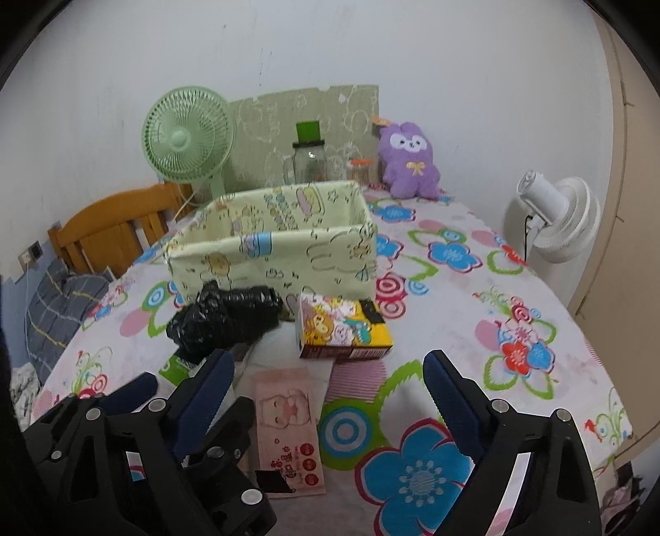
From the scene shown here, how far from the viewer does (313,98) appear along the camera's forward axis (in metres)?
0.52

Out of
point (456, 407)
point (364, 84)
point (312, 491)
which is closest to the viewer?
point (456, 407)

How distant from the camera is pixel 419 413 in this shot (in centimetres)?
15.9

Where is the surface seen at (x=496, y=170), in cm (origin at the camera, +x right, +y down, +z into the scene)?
(51.4, -34.5, 59.8)

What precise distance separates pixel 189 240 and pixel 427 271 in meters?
0.28

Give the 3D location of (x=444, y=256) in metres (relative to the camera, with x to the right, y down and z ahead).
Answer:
(0.161, -0.036, 0.324)

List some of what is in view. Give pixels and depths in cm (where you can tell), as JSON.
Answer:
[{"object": "white fan", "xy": [556, 219]}, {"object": "pale yellow fabric basket", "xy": [272, 248], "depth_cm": 19.6}, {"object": "purple plush", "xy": [408, 161], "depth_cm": 49.8}, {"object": "glass jar", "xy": [309, 161]}, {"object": "green fan", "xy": [186, 136], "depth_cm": 37.0}, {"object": "yellow cartoon box", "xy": [342, 326], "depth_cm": 18.7}]

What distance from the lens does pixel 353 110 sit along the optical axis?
0.54 meters

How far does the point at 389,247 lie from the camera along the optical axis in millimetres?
353

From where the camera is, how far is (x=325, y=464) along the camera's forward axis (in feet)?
0.45

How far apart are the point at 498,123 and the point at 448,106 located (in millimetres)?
179

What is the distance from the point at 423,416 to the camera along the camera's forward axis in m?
0.16

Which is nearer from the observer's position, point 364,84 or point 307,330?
point 307,330

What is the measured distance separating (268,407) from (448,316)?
0.19 metres

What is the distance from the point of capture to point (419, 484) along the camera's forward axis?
0.12m

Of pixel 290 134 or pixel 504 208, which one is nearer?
pixel 290 134

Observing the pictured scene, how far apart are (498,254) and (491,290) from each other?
10.1 cm

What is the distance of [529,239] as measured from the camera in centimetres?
55.9
